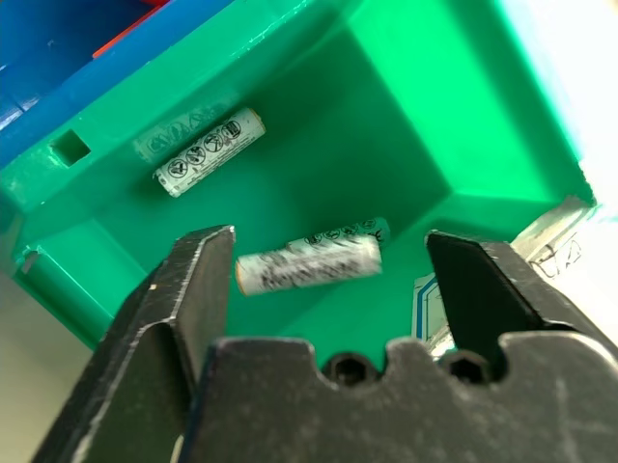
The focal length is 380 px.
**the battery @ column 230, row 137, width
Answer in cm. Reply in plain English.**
Close to 1.5 centimeters.

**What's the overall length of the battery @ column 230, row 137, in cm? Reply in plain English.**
Somewhere around 5.5 centimeters.

